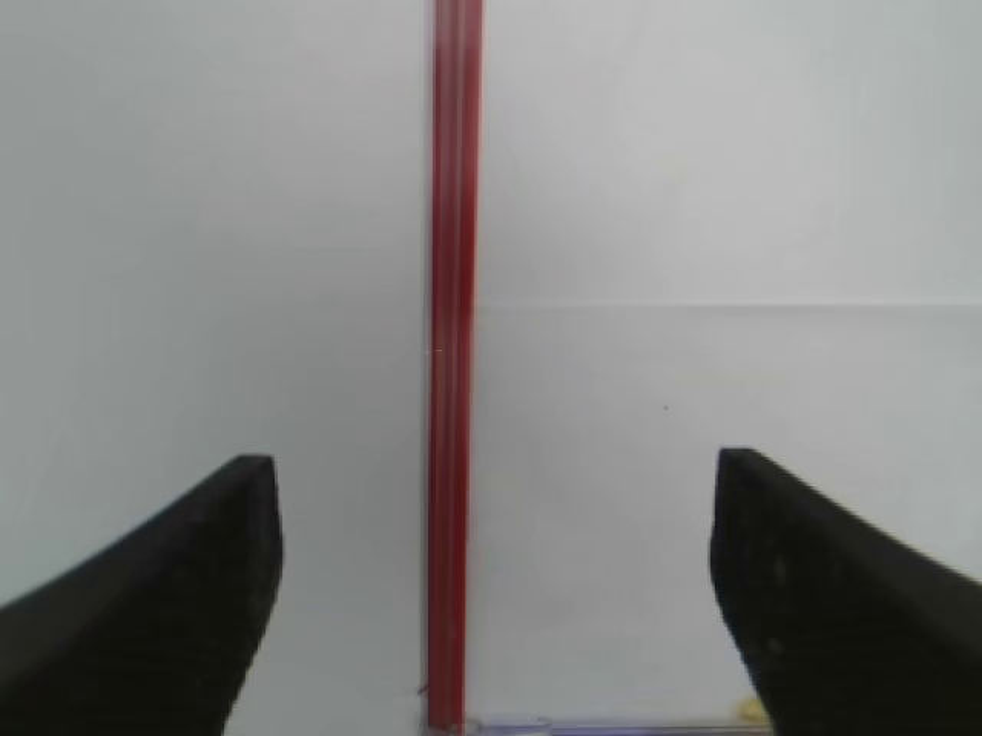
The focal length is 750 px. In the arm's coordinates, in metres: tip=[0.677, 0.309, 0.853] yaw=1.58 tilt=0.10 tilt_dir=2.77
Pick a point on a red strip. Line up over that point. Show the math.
Red strip: pixel (450, 368)
Spot straight below the gripper: (482, 362)
Error right in the image ≈ -0.009 m
Error up in the image ≈ -0.002 m
Image right, in the arm's axes = (cos(yaw), sin(yaw)) = (cos(1.58), sin(1.58)) = (-0.009, 1.000)
Image up, in the arm's axes = (-sin(yaw), cos(yaw)) = (-1.000, -0.009)
Move = error right × image right + error up × image up = -0.009 × (-0.009, 1.000) + (-0.002) × (-1.000, -0.009) = (0.002, -0.009) m
Goal = tip + move = (0.677, 0.309) + (0.002, -0.009) = (0.679, 0.300) m
Distance to move = √(0.002² + (-0.009)²) = 0.009 m
Lined up before moving (within 0.02 m)? 0.009 < 0.02, so yes
